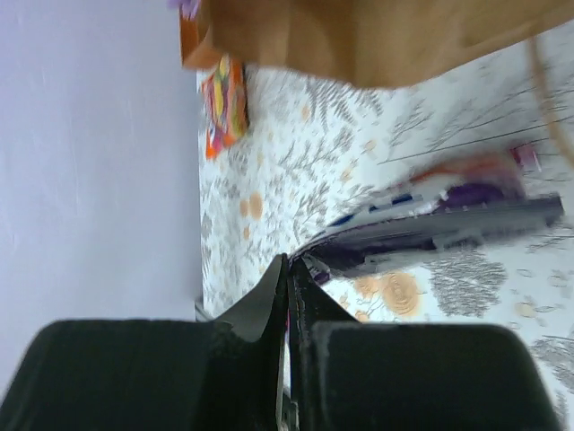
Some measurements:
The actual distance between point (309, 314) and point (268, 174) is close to 39.1 centimetres.
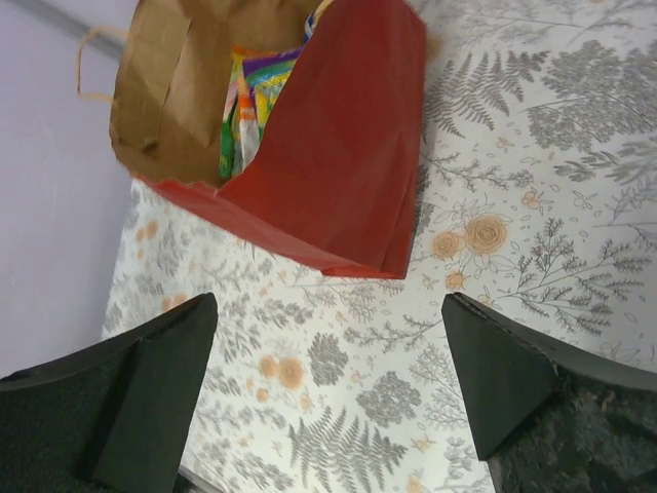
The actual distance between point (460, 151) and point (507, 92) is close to 7.3 centimetres.
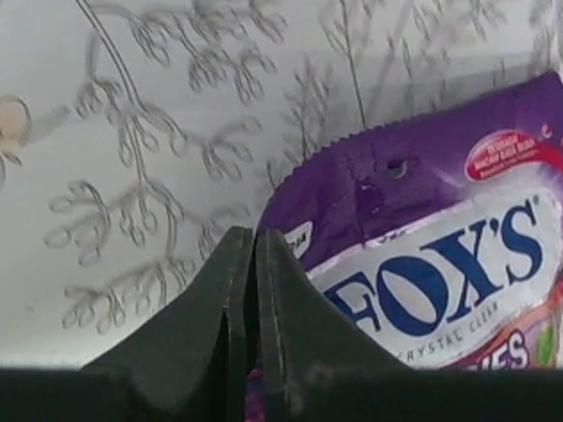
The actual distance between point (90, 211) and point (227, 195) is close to 3.6 centimetres.
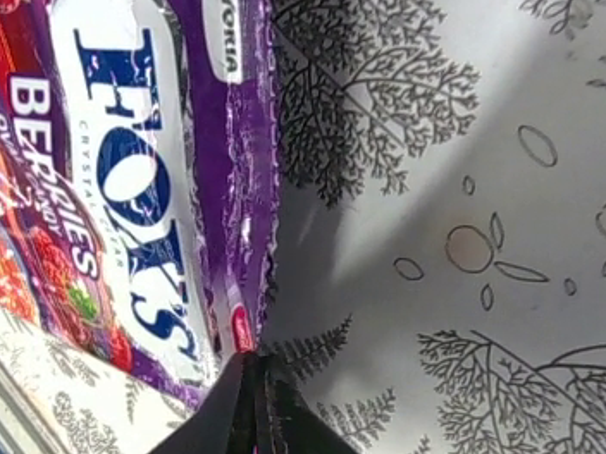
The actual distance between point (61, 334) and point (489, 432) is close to 11.8 centimetres.
